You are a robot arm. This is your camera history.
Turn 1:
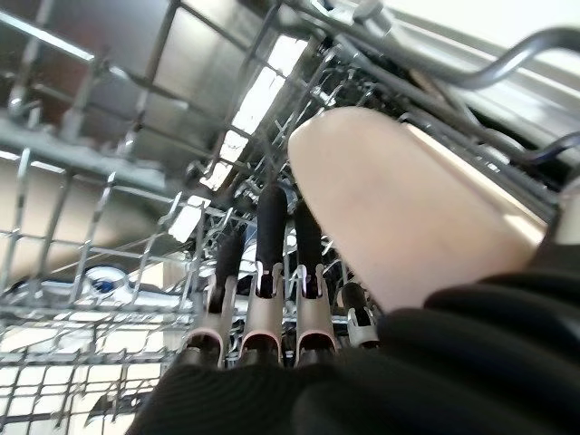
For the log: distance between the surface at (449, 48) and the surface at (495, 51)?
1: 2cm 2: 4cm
2
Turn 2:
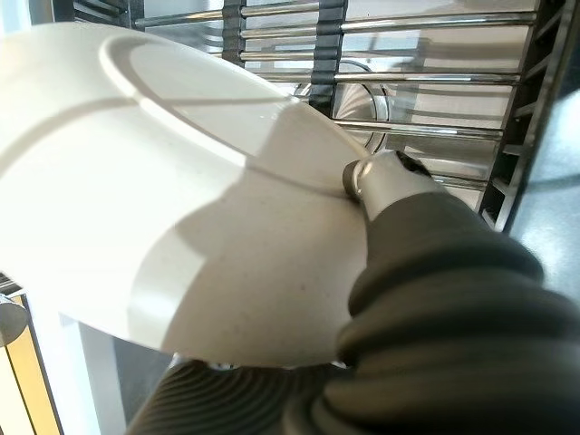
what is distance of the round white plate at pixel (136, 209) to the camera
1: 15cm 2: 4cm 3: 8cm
3
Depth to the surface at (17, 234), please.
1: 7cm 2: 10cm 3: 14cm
1
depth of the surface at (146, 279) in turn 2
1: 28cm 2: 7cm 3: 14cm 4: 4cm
2
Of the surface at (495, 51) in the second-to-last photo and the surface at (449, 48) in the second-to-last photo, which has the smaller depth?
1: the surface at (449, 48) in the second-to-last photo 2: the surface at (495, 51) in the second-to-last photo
2
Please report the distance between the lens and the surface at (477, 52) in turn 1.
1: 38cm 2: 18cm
2
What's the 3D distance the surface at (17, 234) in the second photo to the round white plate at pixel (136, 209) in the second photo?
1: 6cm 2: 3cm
2
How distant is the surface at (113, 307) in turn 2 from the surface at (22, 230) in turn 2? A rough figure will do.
3cm.
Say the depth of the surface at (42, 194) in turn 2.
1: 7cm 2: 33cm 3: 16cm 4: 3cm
1
